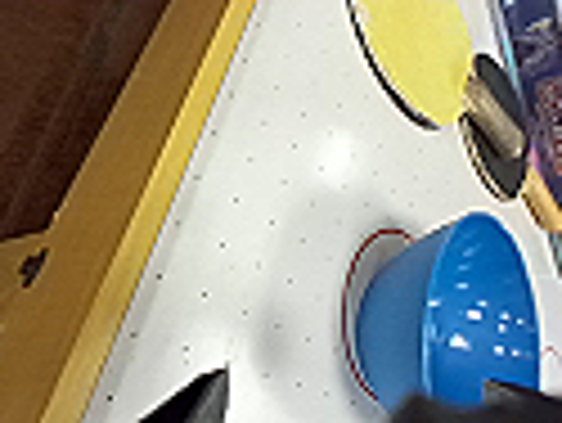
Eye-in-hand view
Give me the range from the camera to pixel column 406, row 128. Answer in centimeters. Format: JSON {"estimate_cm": 34.1}
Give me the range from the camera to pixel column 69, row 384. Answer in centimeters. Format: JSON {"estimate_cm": 13.8}
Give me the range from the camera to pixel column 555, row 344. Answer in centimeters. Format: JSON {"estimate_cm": 53.8}
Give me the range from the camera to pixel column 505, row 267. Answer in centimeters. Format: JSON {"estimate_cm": 30.0}
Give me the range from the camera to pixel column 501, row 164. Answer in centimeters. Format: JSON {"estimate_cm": 44.4}
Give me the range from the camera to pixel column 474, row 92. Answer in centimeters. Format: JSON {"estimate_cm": 38.3}
